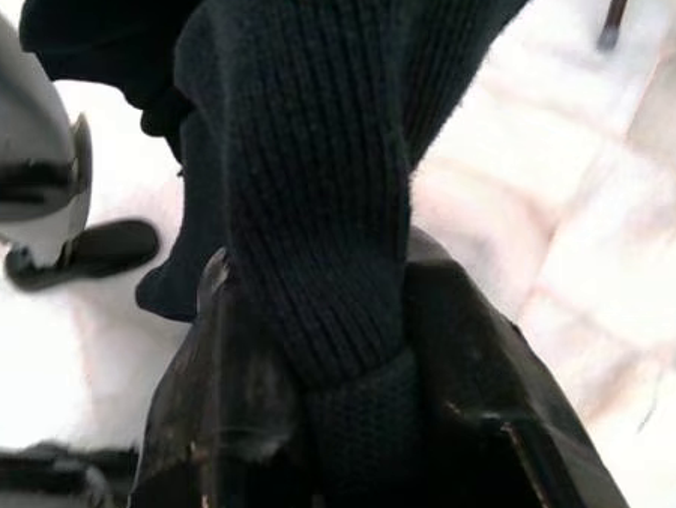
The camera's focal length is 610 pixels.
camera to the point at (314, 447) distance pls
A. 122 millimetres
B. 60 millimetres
B
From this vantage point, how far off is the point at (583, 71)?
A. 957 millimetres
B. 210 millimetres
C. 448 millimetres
A
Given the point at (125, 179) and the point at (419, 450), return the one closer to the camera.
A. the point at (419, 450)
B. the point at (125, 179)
A
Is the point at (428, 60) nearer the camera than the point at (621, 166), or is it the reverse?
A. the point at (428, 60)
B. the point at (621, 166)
A
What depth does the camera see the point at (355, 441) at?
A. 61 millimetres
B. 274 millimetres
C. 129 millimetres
A
